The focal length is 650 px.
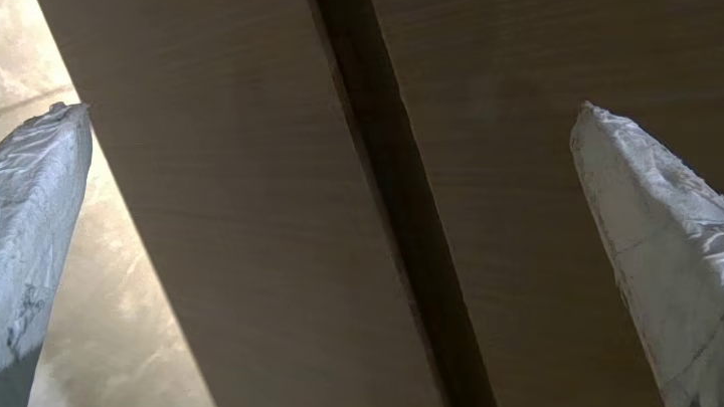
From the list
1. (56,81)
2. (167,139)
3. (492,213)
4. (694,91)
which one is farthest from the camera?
(56,81)

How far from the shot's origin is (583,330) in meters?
0.22

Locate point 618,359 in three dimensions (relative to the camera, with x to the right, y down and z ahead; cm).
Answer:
(8.0, 4.9, 21.8)

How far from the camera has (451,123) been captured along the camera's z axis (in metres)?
0.22

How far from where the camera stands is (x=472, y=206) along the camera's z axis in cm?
23.0

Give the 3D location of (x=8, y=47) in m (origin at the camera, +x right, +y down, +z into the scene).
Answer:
(-0.330, -0.145, 0.564)

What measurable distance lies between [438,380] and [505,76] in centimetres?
15.3

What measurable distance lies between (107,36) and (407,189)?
0.21 meters

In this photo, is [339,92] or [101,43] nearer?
[339,92]

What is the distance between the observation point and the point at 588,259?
0.21 meters

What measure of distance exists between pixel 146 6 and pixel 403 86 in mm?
161

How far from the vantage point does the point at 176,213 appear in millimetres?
398

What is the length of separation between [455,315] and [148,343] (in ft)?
1.62

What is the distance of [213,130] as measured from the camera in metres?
0.32

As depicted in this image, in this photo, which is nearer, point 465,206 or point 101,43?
point 465,206

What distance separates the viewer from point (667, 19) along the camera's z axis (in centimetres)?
15.8

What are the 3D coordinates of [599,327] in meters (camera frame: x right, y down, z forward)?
(0.074, 0.039, 0.218)

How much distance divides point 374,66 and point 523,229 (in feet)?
0.25

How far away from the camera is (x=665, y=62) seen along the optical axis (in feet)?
0.54

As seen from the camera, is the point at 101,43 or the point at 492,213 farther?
the point at 101,43

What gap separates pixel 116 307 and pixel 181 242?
28.1cm

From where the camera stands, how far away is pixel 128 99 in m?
0.37

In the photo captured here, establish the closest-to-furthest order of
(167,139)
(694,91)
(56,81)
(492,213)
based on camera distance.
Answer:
(694,91)
(492,213)
(167,139)
(56,81)
